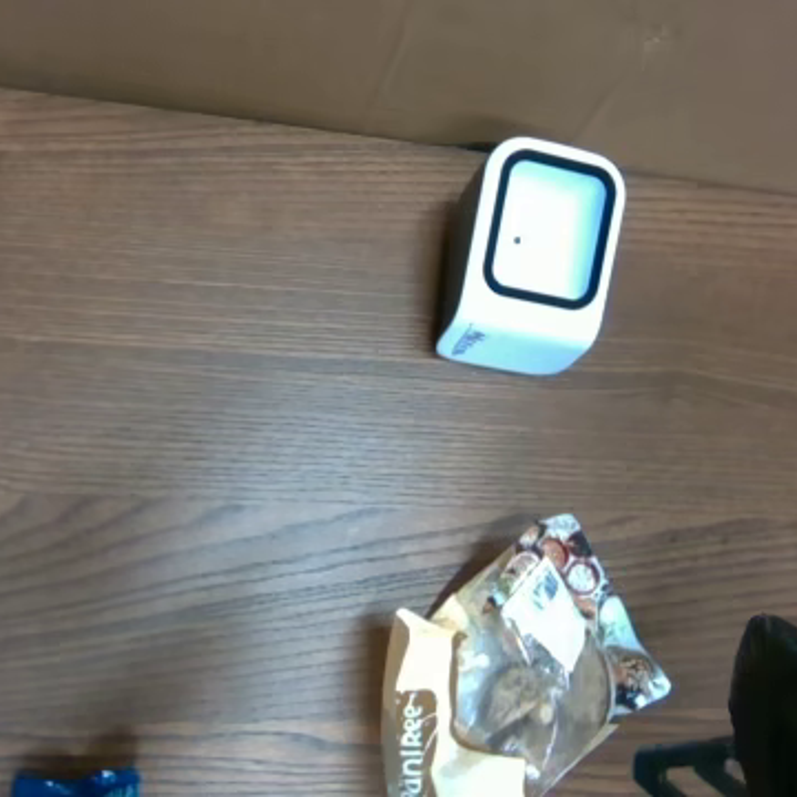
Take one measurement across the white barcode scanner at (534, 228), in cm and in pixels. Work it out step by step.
Physical span ≈ 13.9 cm
Edge pixels: (508, 371), (551, 142)
Span in pixels = √((551 - 508)² + (371 - 142)²) = 233 px
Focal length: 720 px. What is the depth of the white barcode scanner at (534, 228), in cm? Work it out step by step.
Distance from the camera = focal length · physical span / span in pixels = 720 · 13.9 / 233 = 43.0 cm
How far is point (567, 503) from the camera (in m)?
0.463
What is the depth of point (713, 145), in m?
0.509
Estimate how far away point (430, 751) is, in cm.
38.4
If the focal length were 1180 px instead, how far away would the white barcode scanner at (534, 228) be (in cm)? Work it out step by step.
Distance from the camera = focal length · physical span / span in pixels = 1180 · 13.9 / 233 = 70.4 cm
